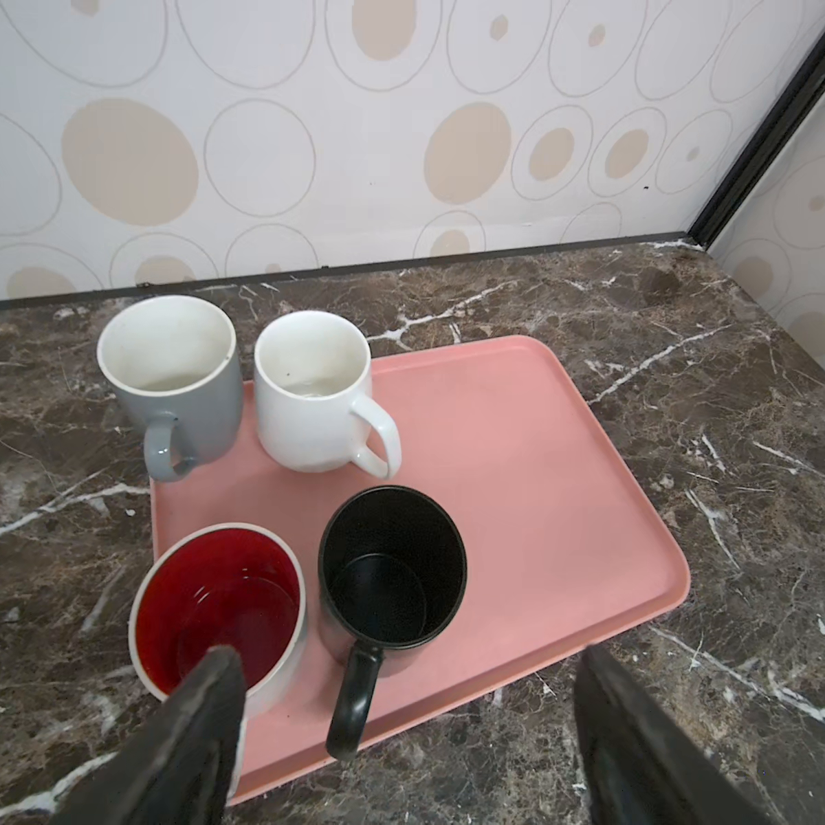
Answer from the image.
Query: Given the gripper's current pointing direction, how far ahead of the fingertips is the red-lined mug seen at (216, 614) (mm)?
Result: ~151mm
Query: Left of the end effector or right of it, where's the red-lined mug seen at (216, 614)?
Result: left
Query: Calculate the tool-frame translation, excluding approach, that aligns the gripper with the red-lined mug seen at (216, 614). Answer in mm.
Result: 120mm to the left / 154mm down
